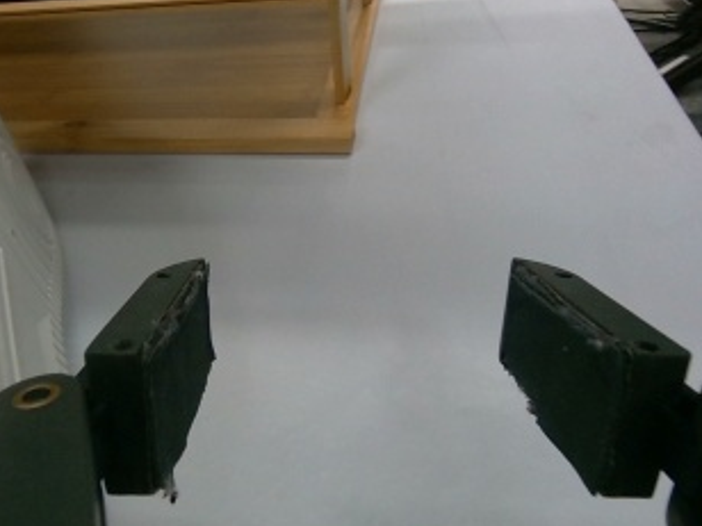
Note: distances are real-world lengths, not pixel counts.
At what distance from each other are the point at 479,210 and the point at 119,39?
0.312 metres

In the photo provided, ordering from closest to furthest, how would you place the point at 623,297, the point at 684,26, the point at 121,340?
1. the point at 121,340
2. the point at 623,297
3. the point at 684,26

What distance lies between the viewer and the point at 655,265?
0.201 metres

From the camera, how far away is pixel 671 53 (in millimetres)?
1457

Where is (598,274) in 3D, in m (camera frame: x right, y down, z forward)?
(0.096, 0.004, 0.200)

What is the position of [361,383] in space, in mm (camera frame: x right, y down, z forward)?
(3, 42, 172)

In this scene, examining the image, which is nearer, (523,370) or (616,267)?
(523,370)

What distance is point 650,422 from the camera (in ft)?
0.236

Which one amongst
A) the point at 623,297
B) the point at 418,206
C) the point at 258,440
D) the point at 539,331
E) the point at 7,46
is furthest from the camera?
the point at 7,46

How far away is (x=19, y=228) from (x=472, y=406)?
0.171 meters

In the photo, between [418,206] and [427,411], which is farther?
[418,206]

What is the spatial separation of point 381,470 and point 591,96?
23.6 cm

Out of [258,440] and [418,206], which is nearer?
[258,440]

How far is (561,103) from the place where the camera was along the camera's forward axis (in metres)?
0.279

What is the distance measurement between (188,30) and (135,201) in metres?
0.194

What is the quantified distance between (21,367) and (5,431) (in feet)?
0.292

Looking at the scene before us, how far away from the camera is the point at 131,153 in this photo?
271mm

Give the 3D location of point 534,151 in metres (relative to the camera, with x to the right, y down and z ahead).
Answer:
(0.090, -0.055, 0.252)

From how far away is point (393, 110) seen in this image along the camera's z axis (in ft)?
0.932

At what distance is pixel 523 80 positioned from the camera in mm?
297

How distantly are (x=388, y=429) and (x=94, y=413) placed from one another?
0.375ft

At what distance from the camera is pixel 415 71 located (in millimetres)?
312

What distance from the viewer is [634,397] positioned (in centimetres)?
7.1
